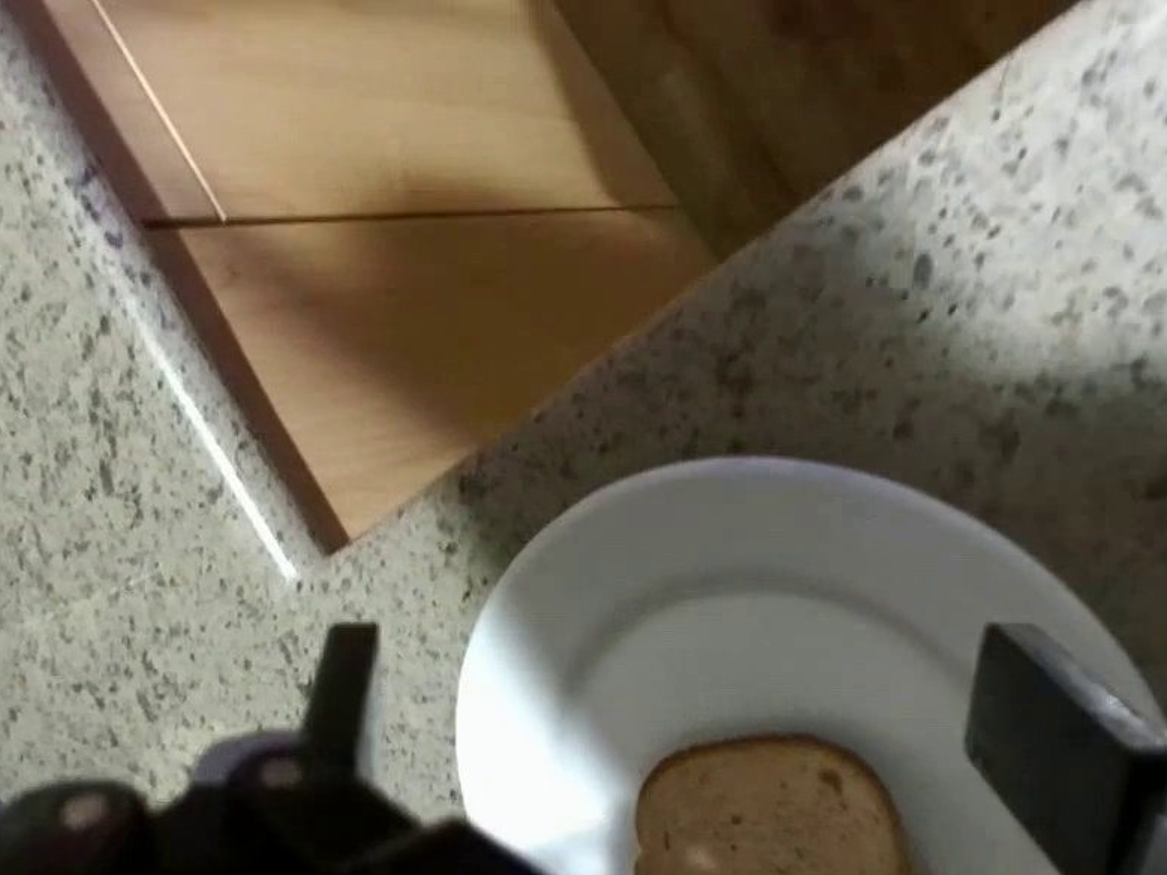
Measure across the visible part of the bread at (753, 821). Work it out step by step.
Physical span: about 7.8 cm
Opposite edges: (635, 818), (899, 826)
Span in the image = sqrt((899 - 635)^2 + (826 - 818)^2) = 264 px
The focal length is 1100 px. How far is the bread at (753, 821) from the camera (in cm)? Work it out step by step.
Distance = focal length * physical span / span in the image = 1100 * 7.8 / 264 = 32.5 cm
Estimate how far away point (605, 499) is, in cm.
33.7
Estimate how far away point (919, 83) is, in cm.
107.7
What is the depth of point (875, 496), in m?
0.30
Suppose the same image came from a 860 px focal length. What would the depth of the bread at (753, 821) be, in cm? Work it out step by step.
Distance = focal length * physical span / span in the image = 860 * 7.8 / 264 = 25.4 cm
